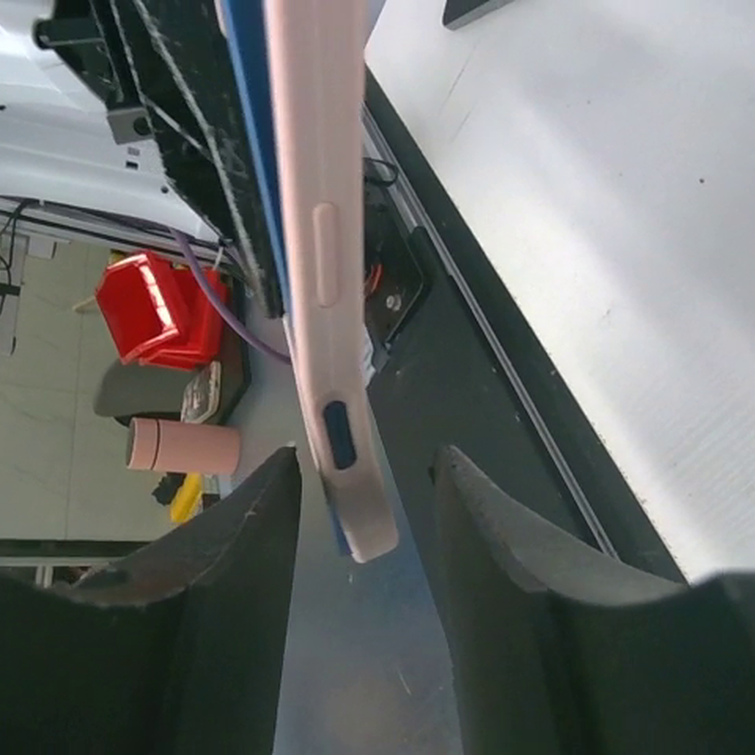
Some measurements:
Could you tell me how far to the left or right the pink case at <313, 35> is from the fingers? left by 0.006 meters
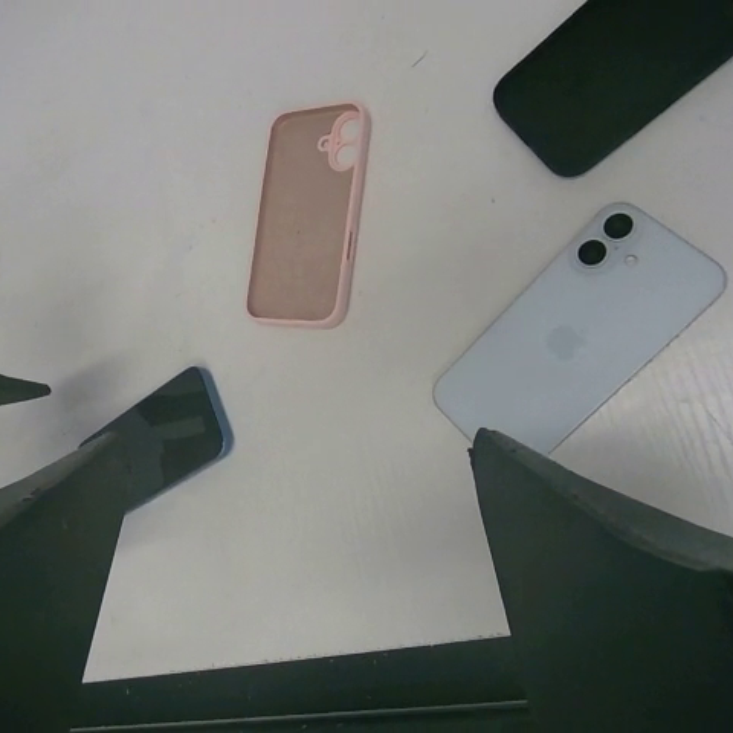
Could you tell me how far to the left or right the blue-edged phone at <176, 434> is from the fingers? left by 0.093 meters
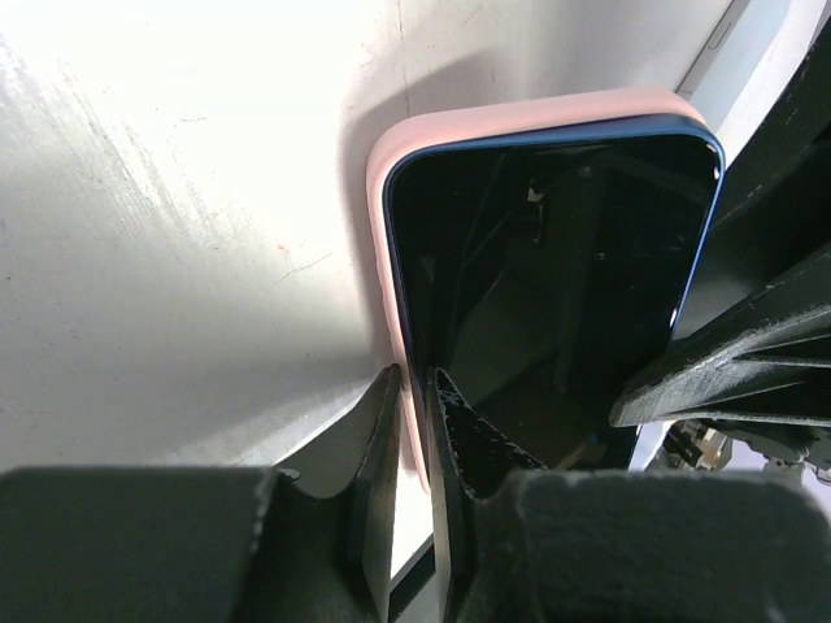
Could you tell me how far to the left or right the pink phone case at <439, 129> is from the fingers? right by 0.006 meters
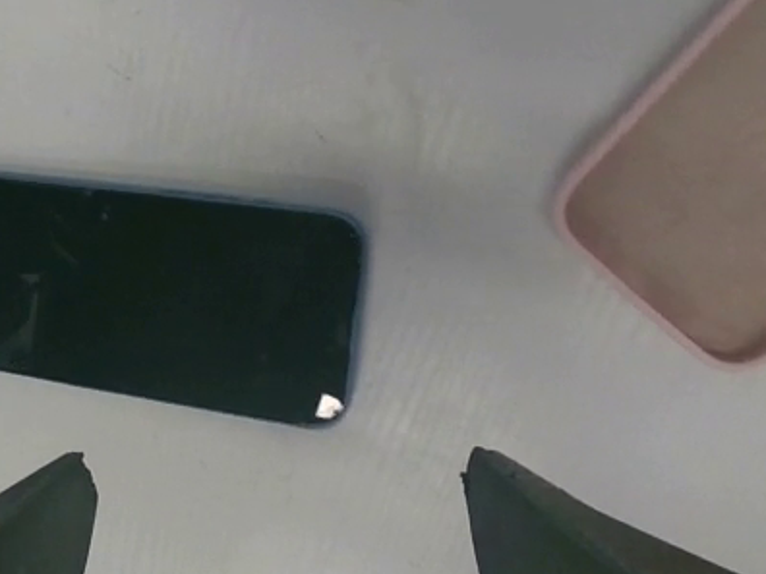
Could you tell me how far to the left or right the pink phone case at <737, 198> is from the fingers? right by 0.124 meters
